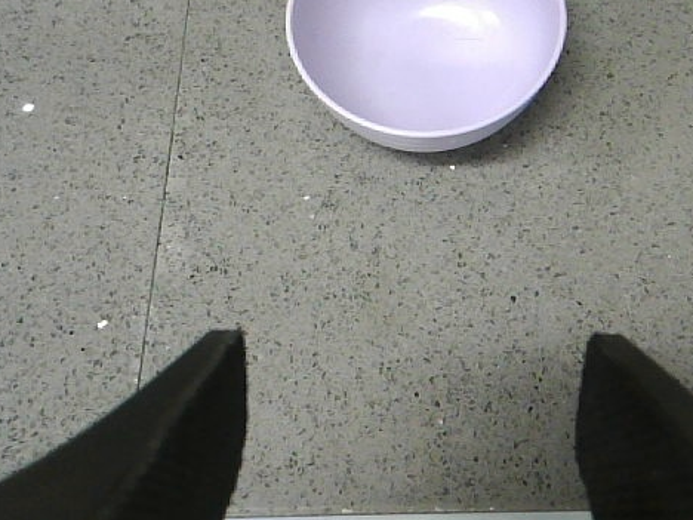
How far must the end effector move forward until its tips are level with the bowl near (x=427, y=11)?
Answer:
0.307 metres.
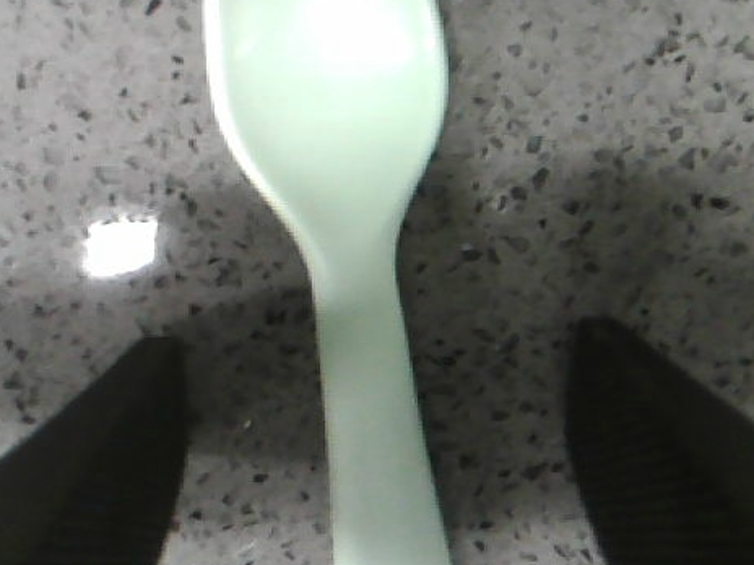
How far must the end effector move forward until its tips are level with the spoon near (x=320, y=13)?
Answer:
0.006 metres.
